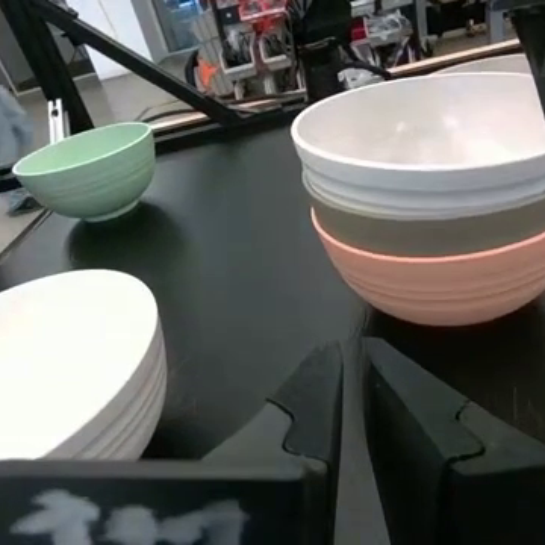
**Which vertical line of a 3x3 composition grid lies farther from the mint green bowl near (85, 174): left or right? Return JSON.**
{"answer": "right"}

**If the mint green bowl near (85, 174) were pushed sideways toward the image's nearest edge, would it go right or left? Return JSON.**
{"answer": "left"}

